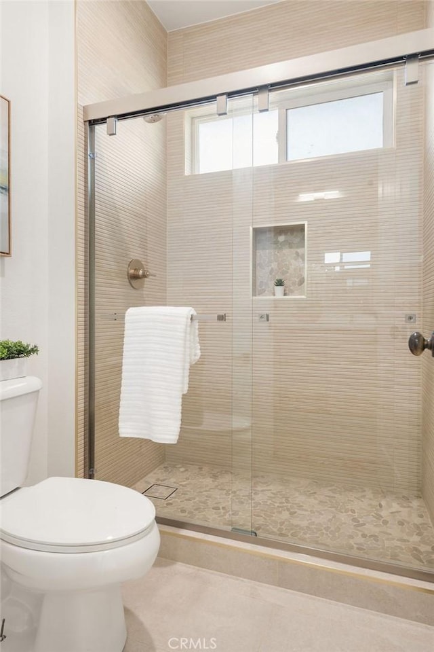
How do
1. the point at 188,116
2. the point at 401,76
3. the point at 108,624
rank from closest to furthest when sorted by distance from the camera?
the point at 108,624, the point at 401,76, the point at 188,116

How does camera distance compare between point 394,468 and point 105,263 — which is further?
point 105,263

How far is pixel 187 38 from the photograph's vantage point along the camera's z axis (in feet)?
8.16

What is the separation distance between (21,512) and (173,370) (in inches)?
27.4

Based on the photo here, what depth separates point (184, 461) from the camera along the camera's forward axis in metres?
1.71

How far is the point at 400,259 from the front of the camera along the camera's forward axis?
4.68 ft

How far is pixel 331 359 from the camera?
5.27 ft

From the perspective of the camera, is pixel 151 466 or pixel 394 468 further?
pixel 151 466

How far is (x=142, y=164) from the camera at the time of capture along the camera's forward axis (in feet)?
5.72

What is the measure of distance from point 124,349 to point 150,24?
6.59 ft

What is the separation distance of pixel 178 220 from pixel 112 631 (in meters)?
1.46

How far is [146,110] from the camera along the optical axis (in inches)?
66.6

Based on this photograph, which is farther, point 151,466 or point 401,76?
point 151,466

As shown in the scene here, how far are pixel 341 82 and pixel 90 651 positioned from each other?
201 cm

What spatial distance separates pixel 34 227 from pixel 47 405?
2.55 feet

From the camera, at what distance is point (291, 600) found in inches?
53.9

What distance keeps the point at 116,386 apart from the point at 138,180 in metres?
0.93

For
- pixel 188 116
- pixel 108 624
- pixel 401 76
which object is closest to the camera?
pixel 108 624

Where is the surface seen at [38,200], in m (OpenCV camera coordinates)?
(-0.77, -0.54, 1.69)

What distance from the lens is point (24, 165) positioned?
1.60 m

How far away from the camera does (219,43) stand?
2.42 metres

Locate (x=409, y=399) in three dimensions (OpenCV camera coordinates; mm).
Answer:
(716, 274, 1453)

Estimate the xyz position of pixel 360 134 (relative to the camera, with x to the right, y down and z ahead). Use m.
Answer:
(0.55, -0.73, 1.50)
